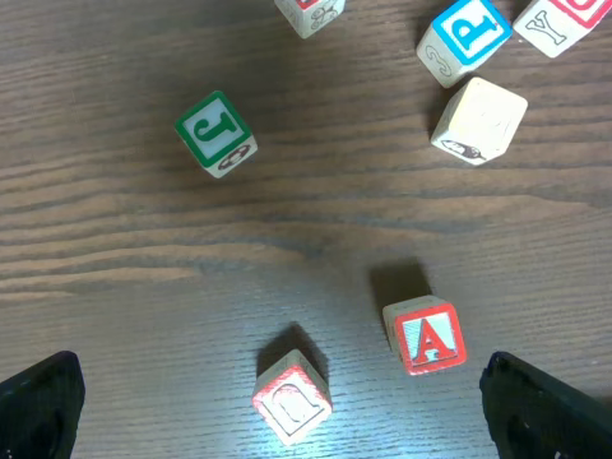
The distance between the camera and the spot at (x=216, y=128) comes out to 202 mm.
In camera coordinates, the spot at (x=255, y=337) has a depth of 231 mm.
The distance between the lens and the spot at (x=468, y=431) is 232 mm.
